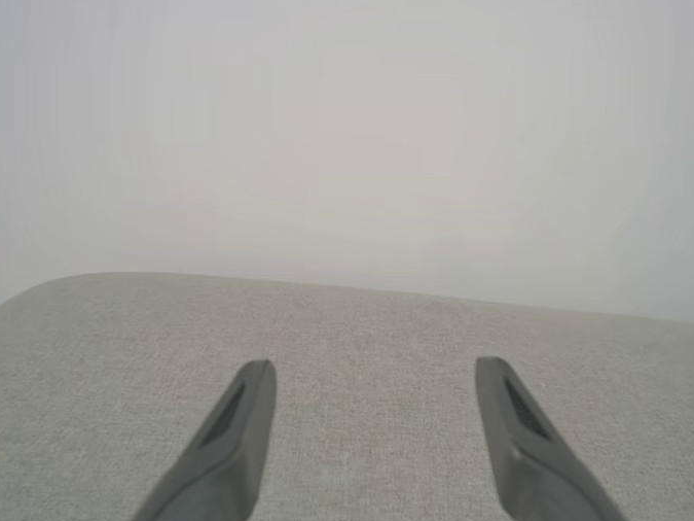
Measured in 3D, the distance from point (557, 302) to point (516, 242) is 4.5 in.
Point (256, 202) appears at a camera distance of 26.3 in.
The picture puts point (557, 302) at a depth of 27.6 in.
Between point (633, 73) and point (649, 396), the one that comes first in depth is point (649, 396).
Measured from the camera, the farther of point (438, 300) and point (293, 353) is point (438, 300).
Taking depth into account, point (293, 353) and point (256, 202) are 13.0 in apart.
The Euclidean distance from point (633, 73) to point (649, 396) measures 16.2 in.
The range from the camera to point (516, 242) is 26.5 in.
